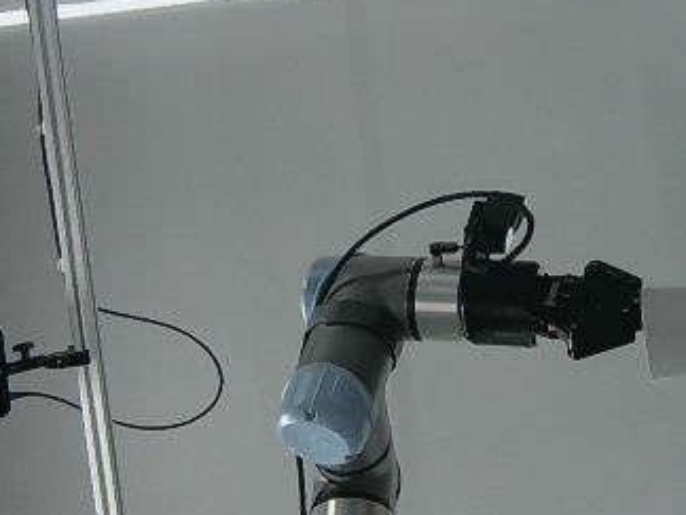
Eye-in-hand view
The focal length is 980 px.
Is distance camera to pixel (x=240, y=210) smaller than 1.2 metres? no
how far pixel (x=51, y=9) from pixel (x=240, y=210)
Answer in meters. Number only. 1.09
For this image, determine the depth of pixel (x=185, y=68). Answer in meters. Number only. 2.44
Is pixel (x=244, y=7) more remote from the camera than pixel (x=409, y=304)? yes
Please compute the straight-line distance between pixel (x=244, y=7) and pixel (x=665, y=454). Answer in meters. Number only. 1.48
